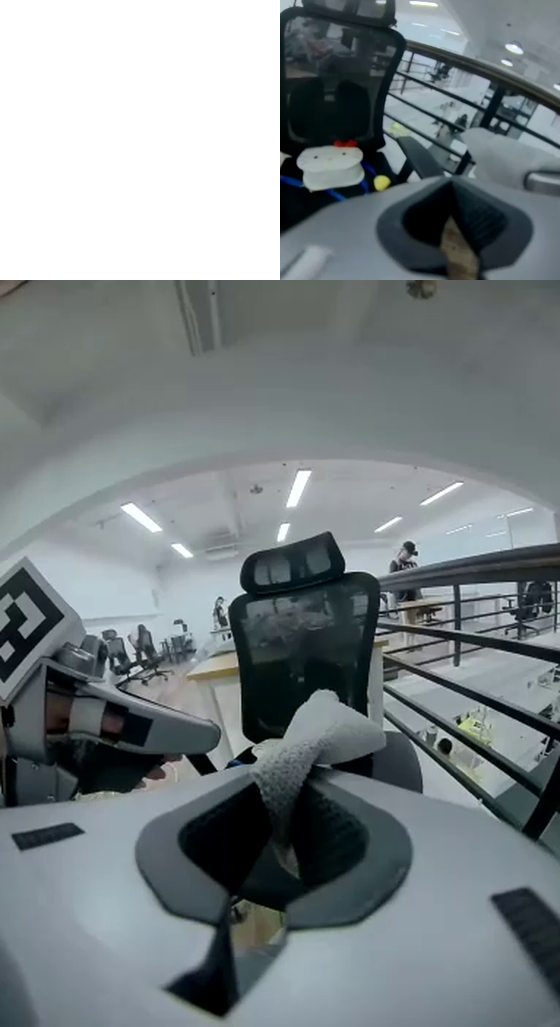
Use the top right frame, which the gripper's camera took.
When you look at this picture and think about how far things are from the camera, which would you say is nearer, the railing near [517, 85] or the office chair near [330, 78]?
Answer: office chair
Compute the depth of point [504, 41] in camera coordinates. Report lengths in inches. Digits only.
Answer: 110.8
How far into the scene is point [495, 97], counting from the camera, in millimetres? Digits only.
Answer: 578
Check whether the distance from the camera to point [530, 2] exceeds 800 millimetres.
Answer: yes
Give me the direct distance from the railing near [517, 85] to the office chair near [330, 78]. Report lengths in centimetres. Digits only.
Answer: 80.5
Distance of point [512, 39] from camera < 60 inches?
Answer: no
